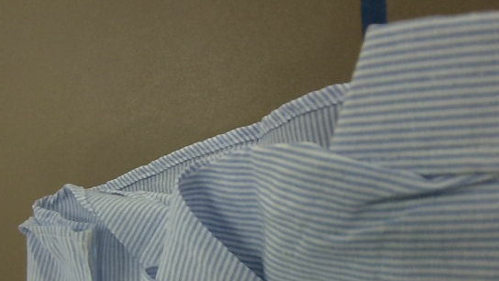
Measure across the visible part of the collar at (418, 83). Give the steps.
Physical size ≈ 4.0 cm
Edge pixels: (418, 19), (418, 173)
Apparent size = 173 - 19 = 154 px
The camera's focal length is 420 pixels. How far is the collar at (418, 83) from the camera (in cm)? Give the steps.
Distance = focal length * physical size / apparent size = 420 * 4.0 / 154 = 10.9 cm
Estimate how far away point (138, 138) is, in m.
0.23
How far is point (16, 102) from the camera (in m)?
0.28
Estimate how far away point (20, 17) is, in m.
0.28
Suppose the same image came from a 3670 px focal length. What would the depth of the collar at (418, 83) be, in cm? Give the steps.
Distance = focal length * physical size / apparent size = 3670 * 4.0 / 154 = 95.3 cm
